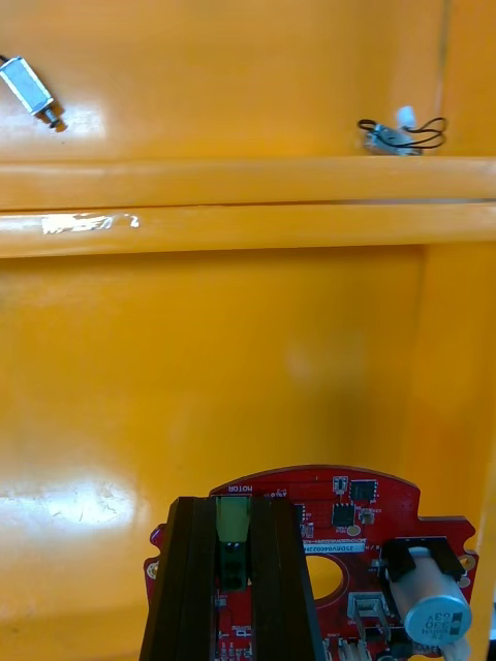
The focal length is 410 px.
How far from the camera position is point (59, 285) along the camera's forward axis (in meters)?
0.199

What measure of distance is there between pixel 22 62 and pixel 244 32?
0.097m

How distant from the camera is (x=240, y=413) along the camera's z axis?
23.0 centimetres

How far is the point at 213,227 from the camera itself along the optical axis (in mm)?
140

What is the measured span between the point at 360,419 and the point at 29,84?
0.237 m

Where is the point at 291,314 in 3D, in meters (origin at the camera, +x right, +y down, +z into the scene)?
(0.029, -0.003, 0.220)

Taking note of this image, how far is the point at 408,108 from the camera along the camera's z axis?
20.1 centimetres

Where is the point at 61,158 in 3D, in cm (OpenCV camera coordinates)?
(-8.2, -7.5, 18.6)

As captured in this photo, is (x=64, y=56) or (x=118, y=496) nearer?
(x=64, y=56)

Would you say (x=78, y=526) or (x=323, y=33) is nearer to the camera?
(x=323, y=33)

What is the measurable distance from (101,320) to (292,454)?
134 mm

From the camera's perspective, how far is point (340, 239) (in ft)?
0.480

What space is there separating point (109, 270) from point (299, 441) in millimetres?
144

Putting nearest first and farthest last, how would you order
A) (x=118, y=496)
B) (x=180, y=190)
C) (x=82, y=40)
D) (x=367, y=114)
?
(x=180, y=190) < (x=82, y=40) < (x=367, y=114) < (x=118, y=496)

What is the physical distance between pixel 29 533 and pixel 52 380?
9.6 cm

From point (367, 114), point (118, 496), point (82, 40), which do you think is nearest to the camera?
point (82, 40)

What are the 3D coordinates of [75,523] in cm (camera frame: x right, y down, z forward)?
(-9.4, 11.7, 23.3)

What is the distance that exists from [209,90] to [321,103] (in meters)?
0.055

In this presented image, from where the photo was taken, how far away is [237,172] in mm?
136

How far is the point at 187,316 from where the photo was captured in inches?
8.33

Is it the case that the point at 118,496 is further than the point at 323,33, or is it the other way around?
the point at 118,496

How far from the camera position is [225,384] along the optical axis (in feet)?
0.736

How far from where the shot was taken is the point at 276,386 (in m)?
0.229
